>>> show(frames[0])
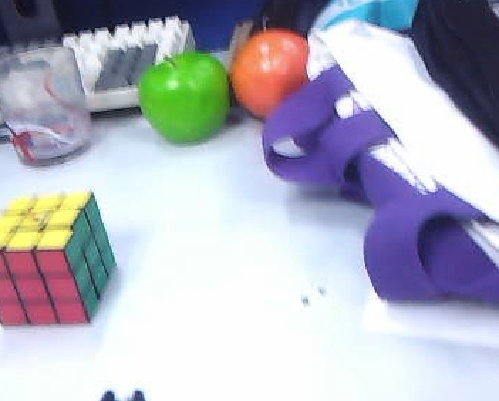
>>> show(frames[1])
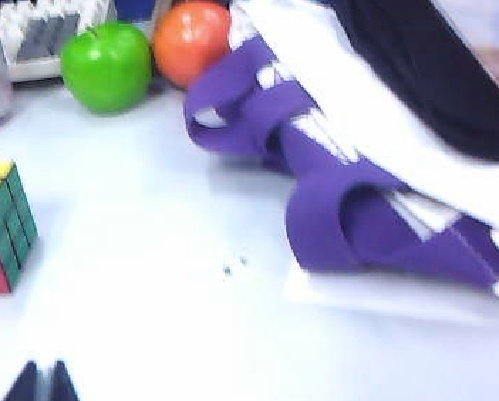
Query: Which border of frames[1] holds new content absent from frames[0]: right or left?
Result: Right.
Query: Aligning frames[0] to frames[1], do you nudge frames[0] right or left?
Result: Left.
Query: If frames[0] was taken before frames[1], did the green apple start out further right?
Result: Yes.
